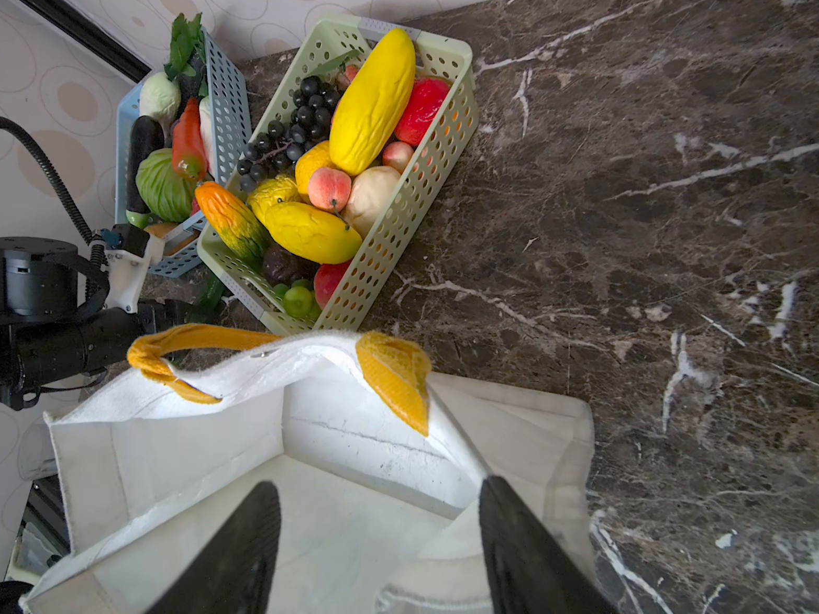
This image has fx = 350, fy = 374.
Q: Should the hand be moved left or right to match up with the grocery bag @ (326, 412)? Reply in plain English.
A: Hmm, left.
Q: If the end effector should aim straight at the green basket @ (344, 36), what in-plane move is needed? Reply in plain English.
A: Go 0.035 metres left and 0.154 metres up.
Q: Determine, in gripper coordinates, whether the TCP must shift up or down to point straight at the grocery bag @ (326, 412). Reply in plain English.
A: Move the gripper down.
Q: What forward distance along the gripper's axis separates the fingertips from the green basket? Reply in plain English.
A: Roughly 0.412 metres.
